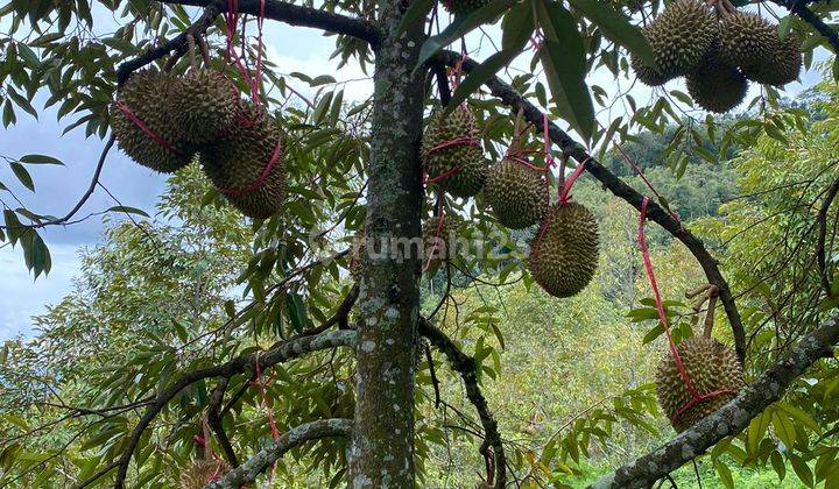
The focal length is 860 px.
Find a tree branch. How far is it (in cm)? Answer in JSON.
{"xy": [618, 192], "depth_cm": 219.6}
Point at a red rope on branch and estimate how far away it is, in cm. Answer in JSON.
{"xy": [660, 300], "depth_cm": 208.0}
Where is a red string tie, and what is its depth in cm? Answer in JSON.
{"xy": [145, 127], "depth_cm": 218.6}
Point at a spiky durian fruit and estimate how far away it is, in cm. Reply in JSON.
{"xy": [249, 165], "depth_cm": 234.3}
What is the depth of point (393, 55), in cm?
229.3
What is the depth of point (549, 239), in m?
2.342
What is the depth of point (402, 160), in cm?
222.7
